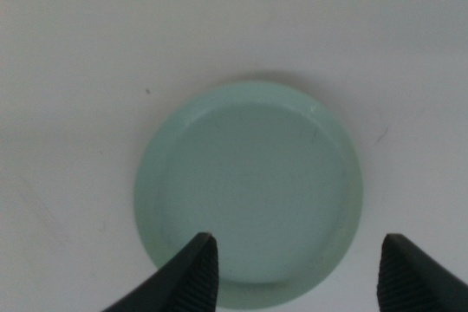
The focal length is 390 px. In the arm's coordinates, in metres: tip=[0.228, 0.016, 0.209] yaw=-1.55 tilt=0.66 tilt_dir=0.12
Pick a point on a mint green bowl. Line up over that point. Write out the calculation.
Mint green bowl: pixel (249, 177)
Where the gripper would land: (306, 274)
Error right in the picture ~ -0.045 m
Error up in the picture ~ 0.077 m
Picture right, in the arm's axes = (cos(yaw), sin(yaw)) = (cos(-1.55), sin(-1.55)) = (0.021, -1.000)
Picture up, in the arm's axes = (-sin(yaw), cos(yaw)) = (1.000, 0.021)
Move = error right * picture right + error up * picture up = -0.045 * (0.021, -1.000) + 0.077 * (1.000, 0.021) = (0.076, 0.047) m
New position = tip + move = (0.228, 0.016) + (0.076, 0.047) = (0.304, 0.063) m
Length of the move = sqrt(0.076**2 + 0.047**2) = 0.089 m
Lined up before moving (within 0.02 m)? 0.089 >= 0.02, so no
